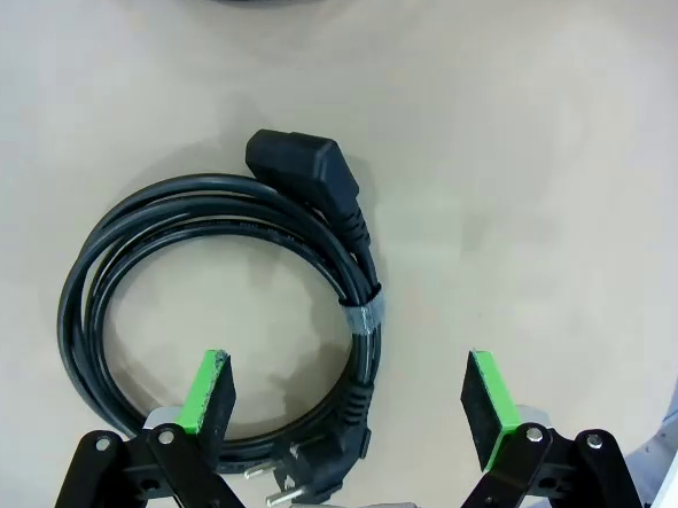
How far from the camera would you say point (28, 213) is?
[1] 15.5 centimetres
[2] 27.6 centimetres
1
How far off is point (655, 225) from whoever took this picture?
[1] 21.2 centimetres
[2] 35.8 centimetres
1
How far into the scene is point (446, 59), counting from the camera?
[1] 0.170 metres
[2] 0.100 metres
1
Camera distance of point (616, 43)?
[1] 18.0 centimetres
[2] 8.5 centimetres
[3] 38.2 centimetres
1
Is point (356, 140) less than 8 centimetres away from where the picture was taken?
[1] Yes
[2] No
2
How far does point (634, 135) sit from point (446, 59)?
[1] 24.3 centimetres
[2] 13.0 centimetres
2
